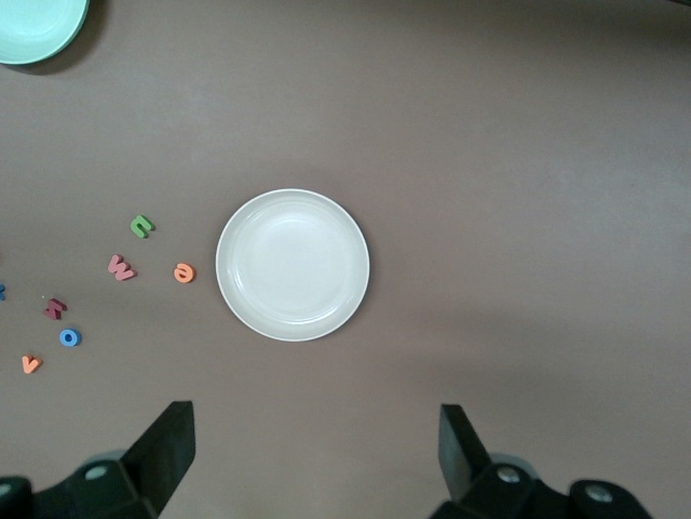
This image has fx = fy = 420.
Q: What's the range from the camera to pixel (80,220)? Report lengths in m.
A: Approximately 0.562 meters
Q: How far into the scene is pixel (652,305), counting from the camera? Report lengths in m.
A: Approximately 0.552 meters
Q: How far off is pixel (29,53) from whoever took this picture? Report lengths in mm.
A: Approximately 521 millimeters
